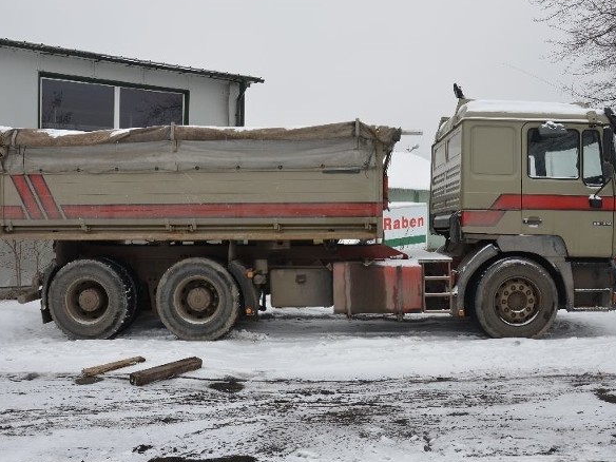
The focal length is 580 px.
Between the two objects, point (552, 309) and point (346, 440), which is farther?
point (552, 309)

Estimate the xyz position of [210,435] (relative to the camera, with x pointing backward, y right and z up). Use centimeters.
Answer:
(-439, -74, -154)

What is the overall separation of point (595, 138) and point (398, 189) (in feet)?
71.4

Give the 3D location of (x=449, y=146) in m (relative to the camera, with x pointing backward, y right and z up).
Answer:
(-8.39, 2.04, 1.22)

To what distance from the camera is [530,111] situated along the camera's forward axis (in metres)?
7.69

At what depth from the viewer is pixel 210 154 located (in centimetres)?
753

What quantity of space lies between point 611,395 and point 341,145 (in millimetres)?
4102

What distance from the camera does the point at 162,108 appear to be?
42.1ft

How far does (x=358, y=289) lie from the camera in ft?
25.6

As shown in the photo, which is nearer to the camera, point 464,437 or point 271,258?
point 464,437

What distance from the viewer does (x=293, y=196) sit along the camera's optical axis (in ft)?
24.6

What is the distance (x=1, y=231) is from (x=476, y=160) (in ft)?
20.9

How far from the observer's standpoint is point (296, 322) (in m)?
9.16

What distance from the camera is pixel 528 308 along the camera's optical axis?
768cm

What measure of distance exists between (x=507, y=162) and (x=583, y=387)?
3.14 meters

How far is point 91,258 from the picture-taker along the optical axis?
26.0 feet

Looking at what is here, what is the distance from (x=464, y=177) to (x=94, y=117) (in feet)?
26.3

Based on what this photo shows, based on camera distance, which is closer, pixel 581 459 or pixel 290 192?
pixel 581 459

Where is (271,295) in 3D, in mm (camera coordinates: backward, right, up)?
(-7940, -498, -887)

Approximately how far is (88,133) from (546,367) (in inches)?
246

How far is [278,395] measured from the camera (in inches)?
213
